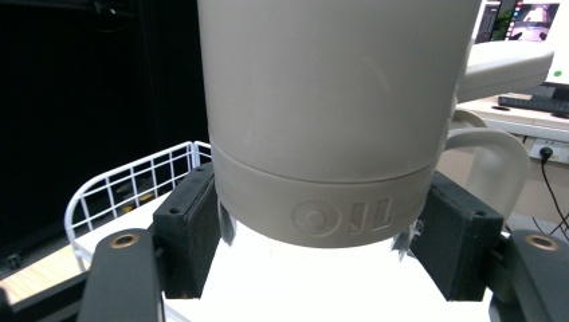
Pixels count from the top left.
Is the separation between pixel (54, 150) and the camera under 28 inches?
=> nope
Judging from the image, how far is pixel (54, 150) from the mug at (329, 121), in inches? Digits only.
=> 56.0
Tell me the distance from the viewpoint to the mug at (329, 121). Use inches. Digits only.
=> 2.0
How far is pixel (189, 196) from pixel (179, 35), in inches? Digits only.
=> 53.8
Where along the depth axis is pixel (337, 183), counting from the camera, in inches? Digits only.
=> 2.2
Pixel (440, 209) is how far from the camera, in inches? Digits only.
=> 3.2
